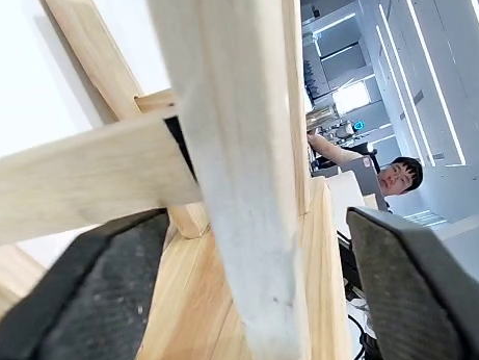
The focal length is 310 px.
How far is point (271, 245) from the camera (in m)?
0.072
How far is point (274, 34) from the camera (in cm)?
5.1
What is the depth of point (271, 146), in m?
0.061
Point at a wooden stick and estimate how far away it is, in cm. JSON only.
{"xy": [121, 169], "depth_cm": 7.8}
